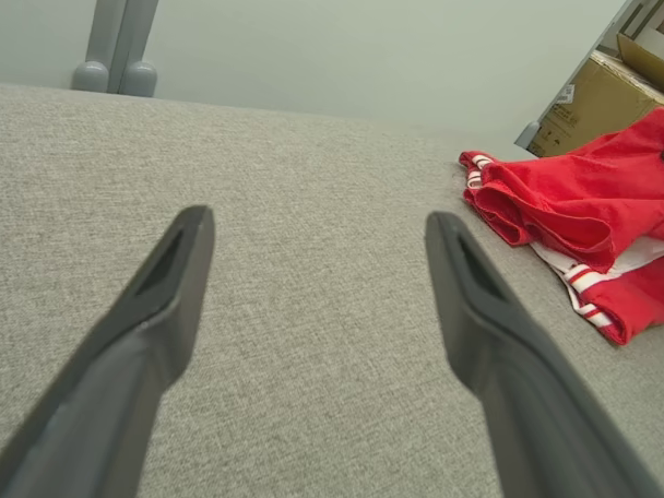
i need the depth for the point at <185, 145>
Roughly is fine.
28 centimeters

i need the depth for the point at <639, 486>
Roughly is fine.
6 centimeters

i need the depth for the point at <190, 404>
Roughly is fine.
17 centimeters

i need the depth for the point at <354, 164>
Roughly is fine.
35 centimeters

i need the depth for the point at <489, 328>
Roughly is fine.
9 centimeters

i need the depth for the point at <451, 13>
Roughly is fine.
75 centimeters

